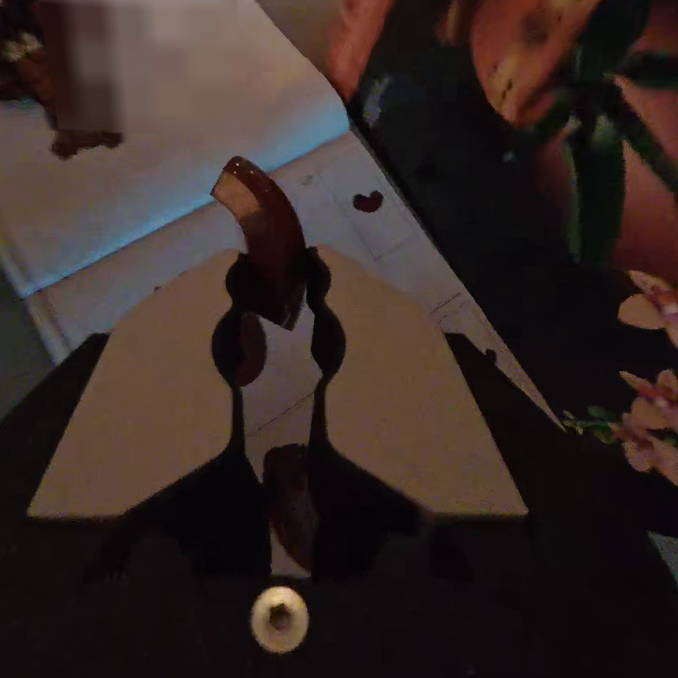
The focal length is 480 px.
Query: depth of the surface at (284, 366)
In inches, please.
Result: Depth: 8.4 inches.
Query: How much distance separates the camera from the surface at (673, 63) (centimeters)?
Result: 12.0 centimeters from the camera.
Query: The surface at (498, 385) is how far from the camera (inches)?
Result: 3.5 inches, roughly.
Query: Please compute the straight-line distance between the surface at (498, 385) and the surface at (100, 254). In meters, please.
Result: Best guess: 0.181 meters.
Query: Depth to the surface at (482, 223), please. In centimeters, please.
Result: It's about 20.6 centimeters away.
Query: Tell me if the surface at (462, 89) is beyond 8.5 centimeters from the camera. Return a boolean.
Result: True
